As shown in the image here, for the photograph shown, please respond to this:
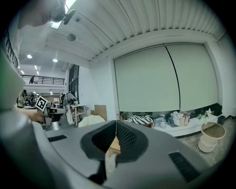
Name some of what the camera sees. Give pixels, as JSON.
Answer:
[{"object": "slatted ceiling", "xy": [155, 22]}]

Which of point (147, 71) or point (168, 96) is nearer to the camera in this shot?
point (168, 96)

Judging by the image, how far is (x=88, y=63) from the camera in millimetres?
2195

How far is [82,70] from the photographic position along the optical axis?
9.200 ft

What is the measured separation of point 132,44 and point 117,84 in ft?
4.363

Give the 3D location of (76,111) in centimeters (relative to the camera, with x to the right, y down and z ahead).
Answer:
(-153.5, 68.8, 176.4)

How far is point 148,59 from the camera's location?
132.7 cm

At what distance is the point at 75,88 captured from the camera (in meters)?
3.743

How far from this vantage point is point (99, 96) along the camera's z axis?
2.025 m

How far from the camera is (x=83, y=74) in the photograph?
2.717 m

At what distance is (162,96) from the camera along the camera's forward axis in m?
1.192

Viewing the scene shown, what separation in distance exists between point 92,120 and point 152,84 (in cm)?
222.9

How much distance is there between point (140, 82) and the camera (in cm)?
147.1

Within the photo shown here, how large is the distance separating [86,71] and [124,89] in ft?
7.216

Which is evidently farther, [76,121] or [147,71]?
[76,121]

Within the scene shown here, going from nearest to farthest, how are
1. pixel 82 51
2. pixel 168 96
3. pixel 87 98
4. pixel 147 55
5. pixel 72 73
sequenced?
pixel 168 96, pixel 147 55, pixel 82 51, pixel 87 98, pixel 72 73

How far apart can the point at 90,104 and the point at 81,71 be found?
207.3 cm

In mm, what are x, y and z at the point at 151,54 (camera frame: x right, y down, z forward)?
(1000, -1134, 1264)
